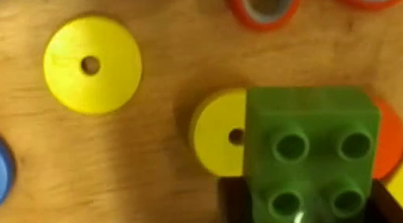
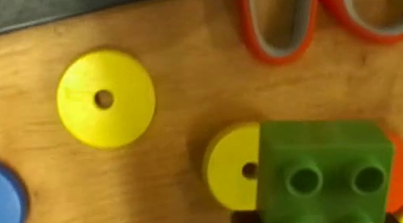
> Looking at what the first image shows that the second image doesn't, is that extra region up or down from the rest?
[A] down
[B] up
A
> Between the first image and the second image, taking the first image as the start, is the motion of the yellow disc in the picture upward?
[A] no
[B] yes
A
